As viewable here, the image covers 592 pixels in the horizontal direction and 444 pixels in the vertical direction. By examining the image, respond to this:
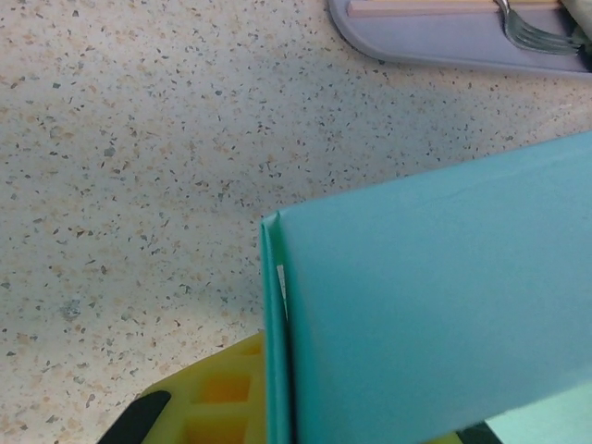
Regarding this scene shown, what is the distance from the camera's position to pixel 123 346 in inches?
5.92

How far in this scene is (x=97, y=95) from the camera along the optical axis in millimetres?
170

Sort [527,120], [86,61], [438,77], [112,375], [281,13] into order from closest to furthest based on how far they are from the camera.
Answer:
1. [112,375]
2. [86,61]
3. [281,13]
4. [438,77]
5. [527,120]

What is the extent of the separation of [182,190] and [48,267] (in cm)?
6.4

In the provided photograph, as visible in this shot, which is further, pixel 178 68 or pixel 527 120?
pixel 527 120

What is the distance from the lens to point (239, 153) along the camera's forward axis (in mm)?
186

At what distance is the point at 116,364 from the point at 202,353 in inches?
1.37

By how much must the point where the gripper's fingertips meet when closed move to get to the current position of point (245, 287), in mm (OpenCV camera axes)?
(-25, -3, 79)

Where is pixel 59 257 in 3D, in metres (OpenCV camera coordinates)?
(-0.099, 0.015, 0.150)

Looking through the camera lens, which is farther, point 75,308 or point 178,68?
point 178,68

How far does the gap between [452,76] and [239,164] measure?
0.169 metres

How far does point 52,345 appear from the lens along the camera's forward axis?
5.61 inches

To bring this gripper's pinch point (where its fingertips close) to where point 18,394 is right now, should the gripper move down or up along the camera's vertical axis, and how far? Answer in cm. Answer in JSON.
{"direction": "down", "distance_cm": 3.2}

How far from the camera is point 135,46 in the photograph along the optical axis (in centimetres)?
18.1

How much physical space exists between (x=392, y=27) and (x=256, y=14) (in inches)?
3.60

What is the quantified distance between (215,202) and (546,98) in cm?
27.0

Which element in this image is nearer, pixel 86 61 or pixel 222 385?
pixel 222 385

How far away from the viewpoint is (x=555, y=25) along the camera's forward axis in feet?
0.953

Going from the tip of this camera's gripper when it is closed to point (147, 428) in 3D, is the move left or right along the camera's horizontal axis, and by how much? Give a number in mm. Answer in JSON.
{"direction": "left", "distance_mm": 23}

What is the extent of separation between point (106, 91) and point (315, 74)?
113 mm

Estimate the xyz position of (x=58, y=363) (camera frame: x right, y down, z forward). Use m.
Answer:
(-0.094, 0.056, 0.142)

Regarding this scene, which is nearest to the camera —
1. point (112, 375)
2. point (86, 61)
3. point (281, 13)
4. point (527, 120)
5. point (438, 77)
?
point (112, 375)

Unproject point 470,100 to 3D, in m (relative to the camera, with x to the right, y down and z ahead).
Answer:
(0.122, -0.085, 0.250)

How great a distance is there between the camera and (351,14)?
8.82 inches

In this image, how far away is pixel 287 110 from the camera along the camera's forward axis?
0.201m

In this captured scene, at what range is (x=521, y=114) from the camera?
26.4cm

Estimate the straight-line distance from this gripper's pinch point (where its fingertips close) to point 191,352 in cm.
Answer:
8.4
